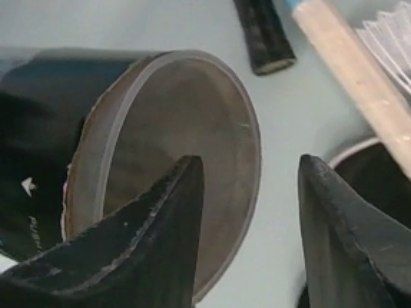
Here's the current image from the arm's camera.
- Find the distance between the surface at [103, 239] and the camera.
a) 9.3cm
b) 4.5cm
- a
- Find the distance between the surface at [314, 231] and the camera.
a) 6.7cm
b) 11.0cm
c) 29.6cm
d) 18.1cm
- b
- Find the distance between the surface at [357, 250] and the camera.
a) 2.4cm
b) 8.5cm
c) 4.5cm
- b
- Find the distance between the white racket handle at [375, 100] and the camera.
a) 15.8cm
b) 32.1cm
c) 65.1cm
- b
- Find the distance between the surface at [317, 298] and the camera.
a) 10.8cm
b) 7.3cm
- a
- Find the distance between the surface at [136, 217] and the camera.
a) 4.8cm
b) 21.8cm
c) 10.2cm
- c
